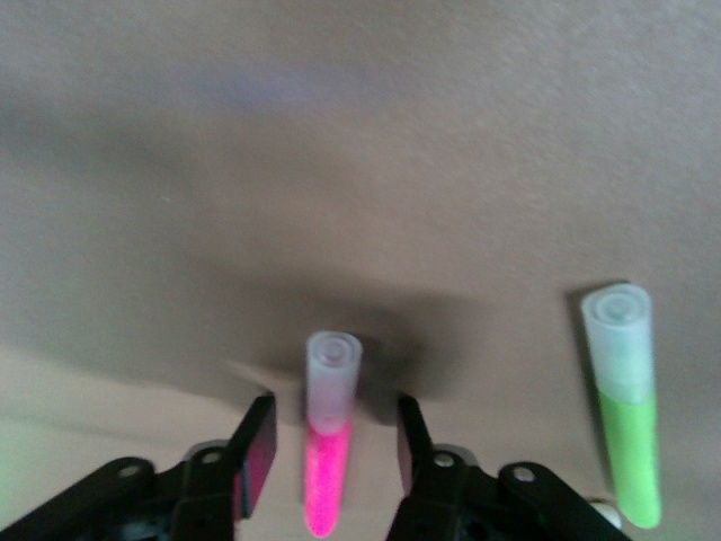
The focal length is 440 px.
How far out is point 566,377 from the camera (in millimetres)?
139

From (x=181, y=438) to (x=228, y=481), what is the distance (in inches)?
3.47

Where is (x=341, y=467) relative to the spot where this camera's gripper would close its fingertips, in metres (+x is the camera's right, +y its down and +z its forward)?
(0.002, 0.013, 0.006)

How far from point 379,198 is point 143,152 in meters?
0.054

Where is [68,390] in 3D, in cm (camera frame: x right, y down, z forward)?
(-11.2, 4.4, 16.4)

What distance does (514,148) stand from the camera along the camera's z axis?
0.300 ft

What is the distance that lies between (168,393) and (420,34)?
0.477 feet

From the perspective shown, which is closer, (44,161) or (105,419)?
(44,161)

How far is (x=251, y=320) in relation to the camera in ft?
0.432

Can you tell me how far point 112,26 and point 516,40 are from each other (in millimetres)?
75

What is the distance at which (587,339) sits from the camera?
12.7 centimetres

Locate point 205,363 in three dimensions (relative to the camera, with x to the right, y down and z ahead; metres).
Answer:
(-0.053, 0.030, 0.147)

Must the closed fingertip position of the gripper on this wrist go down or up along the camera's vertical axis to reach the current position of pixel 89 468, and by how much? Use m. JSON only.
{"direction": "down", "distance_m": 0.030}

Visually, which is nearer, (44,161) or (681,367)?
(44,161)

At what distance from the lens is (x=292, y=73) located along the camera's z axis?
0.279ft

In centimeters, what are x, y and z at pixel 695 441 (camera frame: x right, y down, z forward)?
(12.1, 6.0, 15.7)

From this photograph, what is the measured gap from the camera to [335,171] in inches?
3.86

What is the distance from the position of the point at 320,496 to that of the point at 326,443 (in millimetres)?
39

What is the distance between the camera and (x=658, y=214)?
0.326 feet

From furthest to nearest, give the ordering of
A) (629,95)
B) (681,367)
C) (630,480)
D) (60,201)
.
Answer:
(630,480) → (681,367) → (60,201) → (629,95)

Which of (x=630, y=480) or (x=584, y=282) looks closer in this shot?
(x=584, y=282)

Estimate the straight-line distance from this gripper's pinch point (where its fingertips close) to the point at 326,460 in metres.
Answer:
0.008

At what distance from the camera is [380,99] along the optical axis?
87mm

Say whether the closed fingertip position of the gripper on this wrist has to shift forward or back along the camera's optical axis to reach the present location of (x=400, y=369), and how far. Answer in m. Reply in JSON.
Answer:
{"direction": "back", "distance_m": 0.022}

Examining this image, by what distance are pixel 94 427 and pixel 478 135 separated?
0.619 feet

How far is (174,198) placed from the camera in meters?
0.106

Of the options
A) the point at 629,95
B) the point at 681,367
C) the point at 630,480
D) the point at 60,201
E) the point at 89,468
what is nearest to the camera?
the point at 629,95
